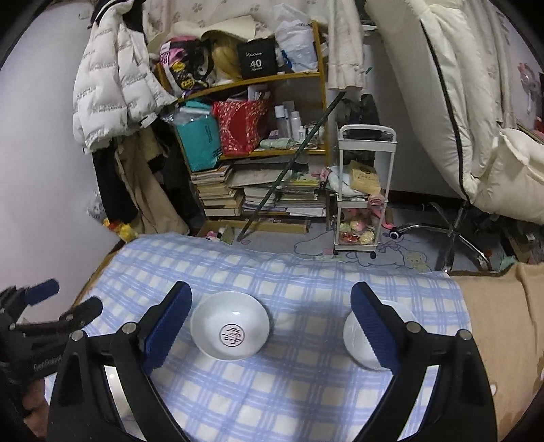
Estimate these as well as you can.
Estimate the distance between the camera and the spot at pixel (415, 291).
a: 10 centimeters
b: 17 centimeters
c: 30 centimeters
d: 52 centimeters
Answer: c
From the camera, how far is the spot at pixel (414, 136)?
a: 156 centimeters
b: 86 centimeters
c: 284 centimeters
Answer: b
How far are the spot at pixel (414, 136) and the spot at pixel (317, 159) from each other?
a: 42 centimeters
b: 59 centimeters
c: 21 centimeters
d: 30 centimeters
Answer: b
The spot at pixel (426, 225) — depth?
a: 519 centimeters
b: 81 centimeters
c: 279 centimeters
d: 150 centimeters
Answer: b
